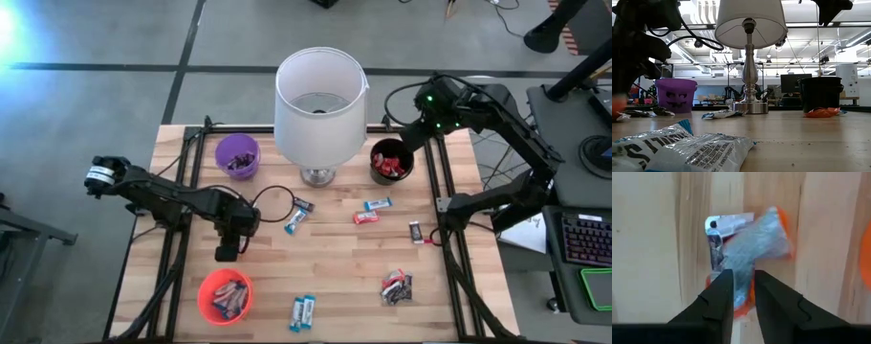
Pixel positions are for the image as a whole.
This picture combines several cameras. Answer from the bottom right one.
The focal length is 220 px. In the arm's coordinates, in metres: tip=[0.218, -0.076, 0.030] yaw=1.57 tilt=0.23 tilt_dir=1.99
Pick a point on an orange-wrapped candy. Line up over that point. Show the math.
Orange-wrapped candy: pixel (753, 246)
Going straight down, the gripper lands at: (740, 272)
Offset right in the image ≈ 0.009 m
Offset up in the image ≈ 0.013 m
Image right, in the arm's axes = (cos(yaw), sin(yaw)) = (cos(1.57), sin(1.57)) = (0.001, 1.000)
Image up, in the arm's axes = (-sin(yaw), cos(yaw)) = (-1.000, 0.001)
Move = offset right × image right + offset up × image up = 0.009 × (0.001, 1.000) + 0.013 × (-1.000, 0.001) = (-0.013, 0.009) m
Target = tip + move = (0.218, -0.076) + (-0.013, 0.009) = (0.205, -0.067) m
Distance to move = √((-0.013)² + 0.009²) = 0.016 m
Lined up already (within 0.02 m)? 0.016 < 0.02, so yes
